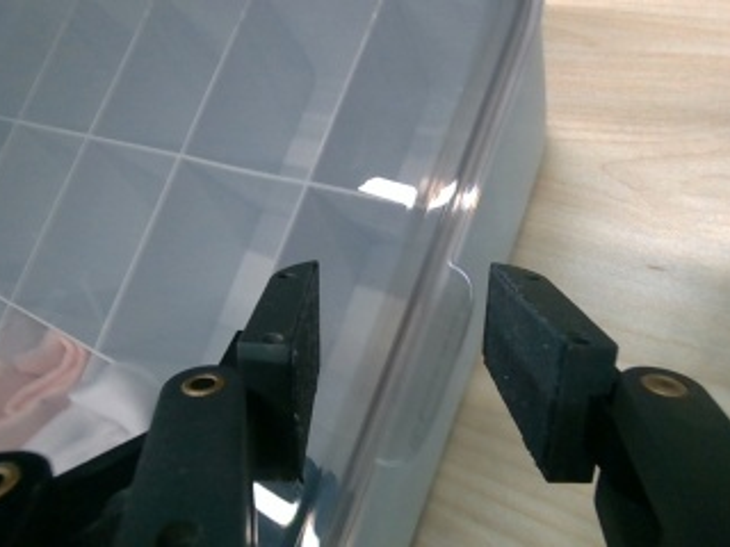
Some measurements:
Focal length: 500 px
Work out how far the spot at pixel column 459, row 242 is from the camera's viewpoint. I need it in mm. 111 mm
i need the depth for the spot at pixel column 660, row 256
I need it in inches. 6.5 in
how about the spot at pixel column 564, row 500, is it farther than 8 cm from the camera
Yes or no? yes
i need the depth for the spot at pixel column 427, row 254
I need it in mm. 112 mm
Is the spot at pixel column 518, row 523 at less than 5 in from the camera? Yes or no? no
